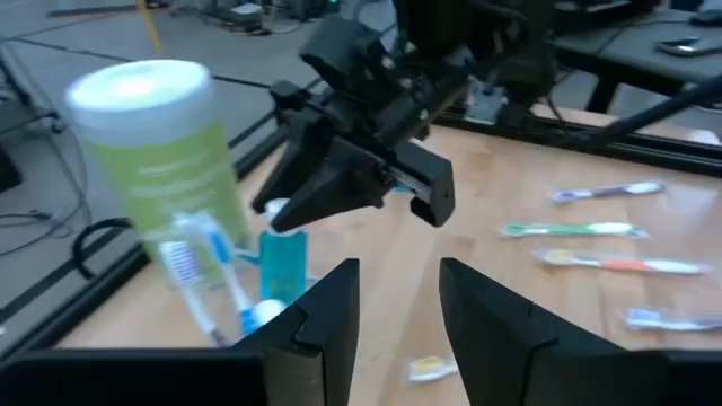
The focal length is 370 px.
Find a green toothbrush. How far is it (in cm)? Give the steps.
Location: (517, 229)
Edge pixels: (502, 228), (643, 230)
Apparent span = √((643 − 502)² + (230 − 228)²) = 141 px
True span ≈ 18.5 cm
Depth = focal length × true span ÷ apparent span = 370 × 18.5 ÷ 141 = 48.5 cm
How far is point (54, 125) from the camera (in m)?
2.404
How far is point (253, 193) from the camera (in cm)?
53.1
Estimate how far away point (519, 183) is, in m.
0.549
